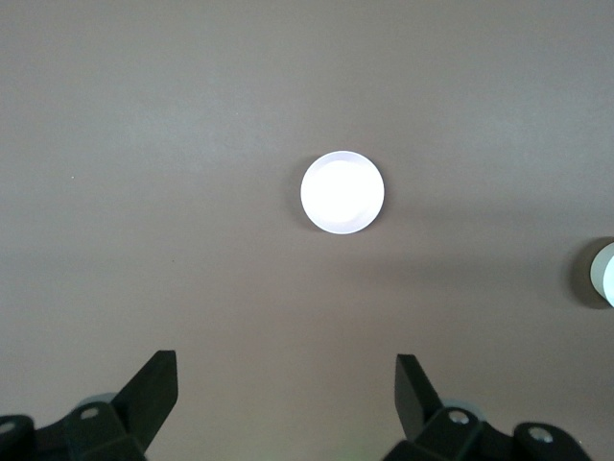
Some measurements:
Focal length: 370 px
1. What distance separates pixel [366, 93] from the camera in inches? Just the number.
21.7
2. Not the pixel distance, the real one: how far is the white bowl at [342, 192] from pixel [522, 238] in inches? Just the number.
11.5
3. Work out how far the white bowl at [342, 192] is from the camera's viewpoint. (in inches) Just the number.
22.3
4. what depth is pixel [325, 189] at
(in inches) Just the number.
22.3
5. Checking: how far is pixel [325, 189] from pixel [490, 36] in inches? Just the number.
12.7
